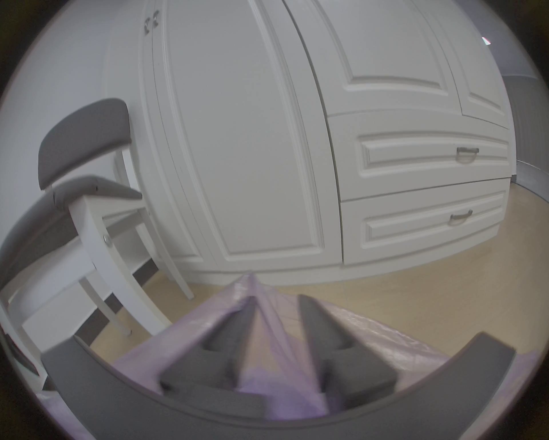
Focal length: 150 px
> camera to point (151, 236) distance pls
It's roughly 39.2cm from the lens.
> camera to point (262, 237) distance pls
It's roughly 40.0cm from the lens.
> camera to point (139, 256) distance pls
It's roughly 65.5cm from the lens.
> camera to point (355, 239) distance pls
It's roughly 35.0cm from the lens.
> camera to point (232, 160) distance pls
It's roughly 32.6cm from the lens.
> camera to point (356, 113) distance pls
It's roughly 23.6cm from the lens.
